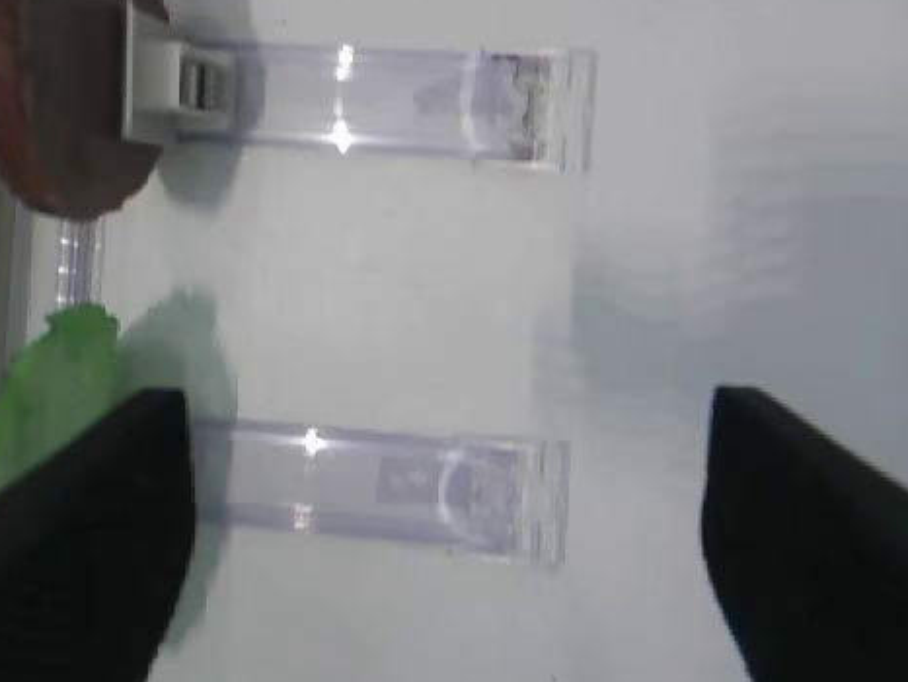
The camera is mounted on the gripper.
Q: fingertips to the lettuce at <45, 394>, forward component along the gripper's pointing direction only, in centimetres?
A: 12.2 cm.
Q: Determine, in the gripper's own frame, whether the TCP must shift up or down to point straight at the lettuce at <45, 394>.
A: Down.
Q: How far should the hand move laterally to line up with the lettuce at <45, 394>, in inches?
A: 4.2 in to the left.
